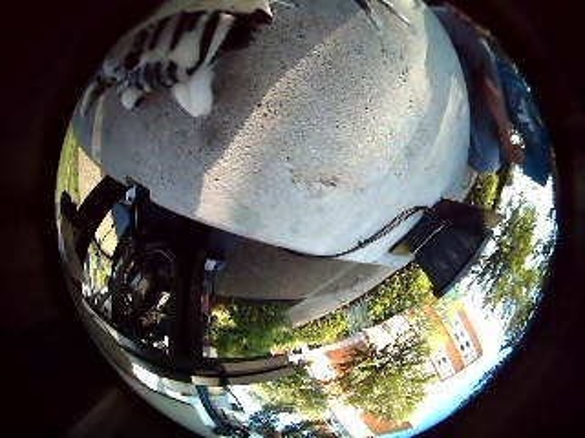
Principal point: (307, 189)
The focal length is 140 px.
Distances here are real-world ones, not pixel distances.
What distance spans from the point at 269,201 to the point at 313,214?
0.210ft

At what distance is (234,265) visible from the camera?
0.955 meters

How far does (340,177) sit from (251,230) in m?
0.133

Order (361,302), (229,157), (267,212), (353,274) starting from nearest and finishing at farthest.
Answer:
1. (229,157)
2. (267,212)
3. (353,274)
4. (361,302)

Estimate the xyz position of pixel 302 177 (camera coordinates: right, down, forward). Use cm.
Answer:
(-0.3, -2.7, 14.7)

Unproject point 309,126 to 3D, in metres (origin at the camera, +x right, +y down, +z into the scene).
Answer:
(0.004, -0.069, 0.115)

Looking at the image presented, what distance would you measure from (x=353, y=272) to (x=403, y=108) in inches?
87.24

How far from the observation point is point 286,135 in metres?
0.115

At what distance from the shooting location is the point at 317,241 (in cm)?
23.1

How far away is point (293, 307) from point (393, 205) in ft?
8.857

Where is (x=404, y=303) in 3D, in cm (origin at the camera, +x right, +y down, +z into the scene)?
(291.8, 297.0, 284.6)

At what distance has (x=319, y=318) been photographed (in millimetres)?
3879

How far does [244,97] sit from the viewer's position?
8.5 cm

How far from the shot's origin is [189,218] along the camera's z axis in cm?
13.1

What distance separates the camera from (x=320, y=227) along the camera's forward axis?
21.0cm

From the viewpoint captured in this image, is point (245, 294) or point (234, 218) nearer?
point (234, 218)

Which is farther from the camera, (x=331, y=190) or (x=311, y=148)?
(x=331, y=190)

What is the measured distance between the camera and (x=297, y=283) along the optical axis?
1467 millimetres

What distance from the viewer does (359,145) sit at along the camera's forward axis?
141 millimetres

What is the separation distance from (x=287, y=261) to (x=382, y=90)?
122.7 centimetres

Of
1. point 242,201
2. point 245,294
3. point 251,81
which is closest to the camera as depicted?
point 251,81

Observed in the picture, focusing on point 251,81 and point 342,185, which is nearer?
point 251,81

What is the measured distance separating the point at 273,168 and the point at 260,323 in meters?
2.086
